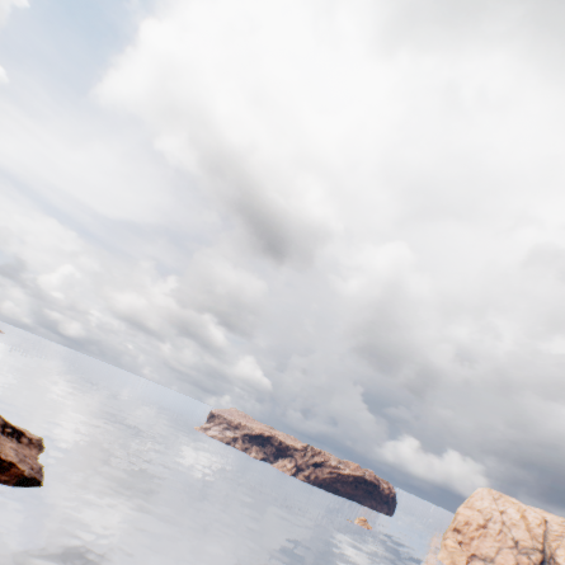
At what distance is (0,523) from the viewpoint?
41141 millimetres

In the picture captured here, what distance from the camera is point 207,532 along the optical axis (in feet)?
209

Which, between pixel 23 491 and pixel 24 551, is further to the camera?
pixel 23 491

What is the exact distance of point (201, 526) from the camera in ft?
215

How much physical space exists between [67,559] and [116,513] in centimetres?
1739

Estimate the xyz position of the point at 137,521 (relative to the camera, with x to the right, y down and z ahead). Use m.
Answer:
(-22.09, 36.63, 56.75)

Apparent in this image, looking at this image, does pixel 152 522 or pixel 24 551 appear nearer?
pixel 24 551

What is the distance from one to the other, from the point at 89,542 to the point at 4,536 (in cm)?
962

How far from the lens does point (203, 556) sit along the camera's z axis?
5402 cm

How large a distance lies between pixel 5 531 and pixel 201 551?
27.0 metres

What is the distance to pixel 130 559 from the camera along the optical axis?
147 feet

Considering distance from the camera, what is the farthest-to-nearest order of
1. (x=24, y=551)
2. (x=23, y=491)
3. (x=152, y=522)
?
1. (x=152, y=522)
2. (x=23, y=491)
3. (x=24, y=551)

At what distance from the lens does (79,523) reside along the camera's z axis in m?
48.5

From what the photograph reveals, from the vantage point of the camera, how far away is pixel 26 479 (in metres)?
52.6

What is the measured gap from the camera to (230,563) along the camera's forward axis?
5564cm

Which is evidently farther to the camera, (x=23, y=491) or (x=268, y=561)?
(x=268, y=561)

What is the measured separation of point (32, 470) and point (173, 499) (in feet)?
91.2

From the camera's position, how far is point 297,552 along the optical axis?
238 feet

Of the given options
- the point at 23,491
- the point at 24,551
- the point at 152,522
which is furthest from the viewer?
the point at 152,522

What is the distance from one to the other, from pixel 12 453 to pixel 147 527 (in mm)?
22331

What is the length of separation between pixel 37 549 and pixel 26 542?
5.03ft

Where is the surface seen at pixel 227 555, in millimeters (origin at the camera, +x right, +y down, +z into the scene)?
(-8598, 42861, 57981)

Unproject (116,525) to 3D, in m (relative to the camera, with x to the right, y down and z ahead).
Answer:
(-23.55, 34.54, 52.52)
